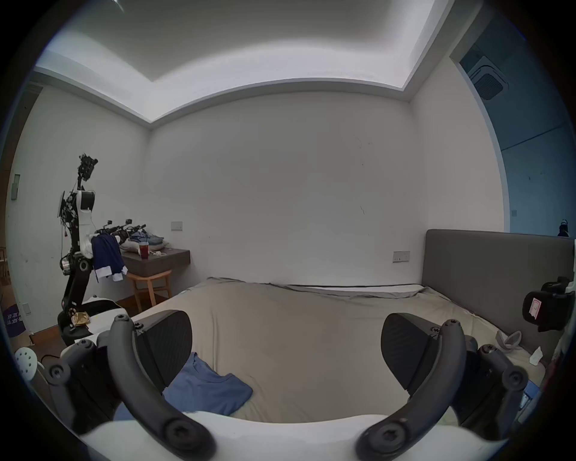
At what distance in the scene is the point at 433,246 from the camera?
1.09 meters

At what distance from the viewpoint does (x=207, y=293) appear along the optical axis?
3.746 ft

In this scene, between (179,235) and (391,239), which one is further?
(179,235)

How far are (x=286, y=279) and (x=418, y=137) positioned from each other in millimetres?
1888

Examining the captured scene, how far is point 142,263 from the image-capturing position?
98.8 cm

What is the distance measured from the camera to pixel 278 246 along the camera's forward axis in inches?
56.47

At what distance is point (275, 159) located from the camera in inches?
55.30

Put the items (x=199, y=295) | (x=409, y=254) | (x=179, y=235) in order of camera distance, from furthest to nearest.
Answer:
(x=179, y=235), (x=409, y=254), (x=199, y=295)

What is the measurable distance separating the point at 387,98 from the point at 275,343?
222.6 cm

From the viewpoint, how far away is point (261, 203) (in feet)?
4.72

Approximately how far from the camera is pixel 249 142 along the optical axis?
1.43 metres

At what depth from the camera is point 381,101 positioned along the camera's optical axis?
1226 mm

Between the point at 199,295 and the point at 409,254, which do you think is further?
the point at 409,254

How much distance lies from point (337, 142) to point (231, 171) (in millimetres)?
997

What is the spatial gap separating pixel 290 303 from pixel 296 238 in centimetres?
54.2

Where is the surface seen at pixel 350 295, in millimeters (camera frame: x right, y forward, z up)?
(459, 1157, -477)

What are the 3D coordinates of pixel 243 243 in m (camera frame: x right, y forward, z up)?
(-0.396, 1.478, -0.109)

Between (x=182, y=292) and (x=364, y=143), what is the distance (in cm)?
193.2

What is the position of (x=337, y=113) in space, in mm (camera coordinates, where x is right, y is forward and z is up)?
(454, 1305, 1100)

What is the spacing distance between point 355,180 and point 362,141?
37.7 cm

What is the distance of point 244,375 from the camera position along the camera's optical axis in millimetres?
439

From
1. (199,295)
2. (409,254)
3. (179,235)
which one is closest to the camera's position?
(199,295)
